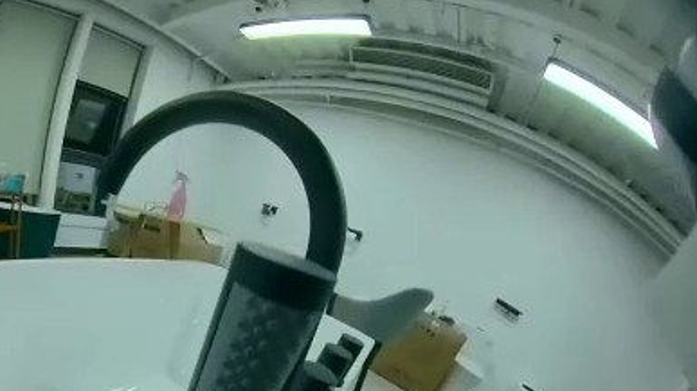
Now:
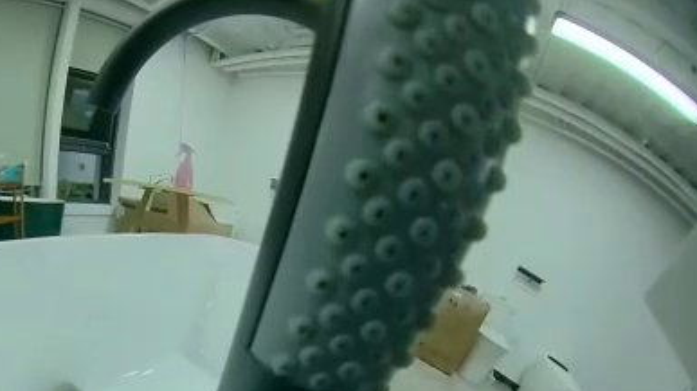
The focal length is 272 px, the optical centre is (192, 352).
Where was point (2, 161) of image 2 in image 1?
[4, 169]
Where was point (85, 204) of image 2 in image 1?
[81, 216]
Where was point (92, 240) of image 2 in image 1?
[86, 264]
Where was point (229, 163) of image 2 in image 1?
[224, 185]
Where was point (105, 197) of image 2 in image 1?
[100, 210]
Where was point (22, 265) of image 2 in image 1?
[20, 285]
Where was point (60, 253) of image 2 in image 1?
[55, 275]
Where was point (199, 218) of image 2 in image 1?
[190, 240]
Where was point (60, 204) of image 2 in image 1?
[56, 215]
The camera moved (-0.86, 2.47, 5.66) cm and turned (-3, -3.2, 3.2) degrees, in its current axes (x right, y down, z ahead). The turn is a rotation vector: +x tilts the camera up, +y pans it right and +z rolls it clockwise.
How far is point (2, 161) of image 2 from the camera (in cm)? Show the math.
Same point in image 1: (4, 169)
Lens distortion: too large to triangulate
Depth by eye: about 124.2 cm
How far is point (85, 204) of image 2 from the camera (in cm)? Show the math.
Same point in image 1: (81, 216)
Lens distortion: too large to triangulate
Depth by eye: about 260.0 cm
